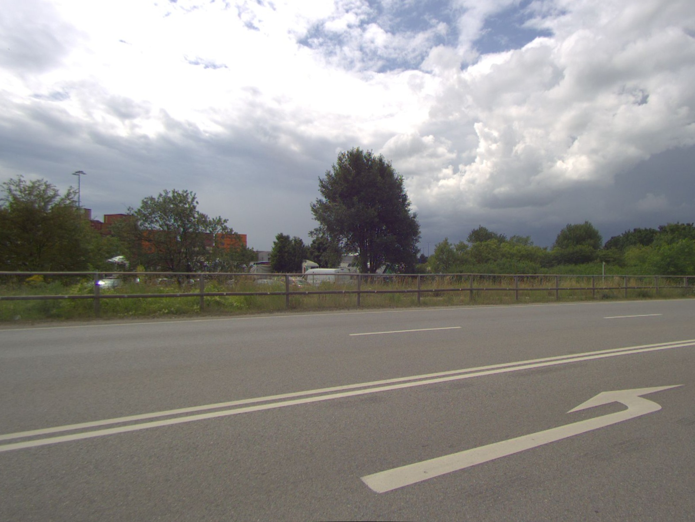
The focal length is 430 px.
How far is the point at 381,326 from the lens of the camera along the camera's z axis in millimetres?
9902

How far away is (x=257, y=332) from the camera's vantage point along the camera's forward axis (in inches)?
358

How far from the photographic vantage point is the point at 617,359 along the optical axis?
661cm

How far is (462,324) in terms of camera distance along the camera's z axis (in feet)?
33.8

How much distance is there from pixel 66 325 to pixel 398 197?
35196mm

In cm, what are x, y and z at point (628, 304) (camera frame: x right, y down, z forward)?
(1084, 161, 1601)

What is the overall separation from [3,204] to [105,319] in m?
11.5

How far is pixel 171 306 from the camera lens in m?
12.0

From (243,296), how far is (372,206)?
1037 inches

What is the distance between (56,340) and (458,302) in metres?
12.4

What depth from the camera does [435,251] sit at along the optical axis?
46.7 m

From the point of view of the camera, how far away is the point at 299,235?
6755cm

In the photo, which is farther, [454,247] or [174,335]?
[454,247]

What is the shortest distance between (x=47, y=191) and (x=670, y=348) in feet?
70.4

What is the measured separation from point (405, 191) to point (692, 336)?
3599 centimetres

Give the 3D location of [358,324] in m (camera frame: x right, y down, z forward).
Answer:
(0.26, 1.44, 10.09)

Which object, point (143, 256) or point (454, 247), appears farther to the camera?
point (454, 247)

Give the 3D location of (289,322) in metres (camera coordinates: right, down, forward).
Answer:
(-1.35, 1.40, 10.12)

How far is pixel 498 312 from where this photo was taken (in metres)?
12.9

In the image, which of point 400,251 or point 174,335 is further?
point 400,251

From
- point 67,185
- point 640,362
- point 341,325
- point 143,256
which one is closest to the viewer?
point 640,362

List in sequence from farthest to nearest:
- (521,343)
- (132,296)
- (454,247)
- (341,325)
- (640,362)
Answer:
(454,247)
(132,296)
(341,325)
(521,343)
(640,362)

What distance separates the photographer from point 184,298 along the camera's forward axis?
43.6ft
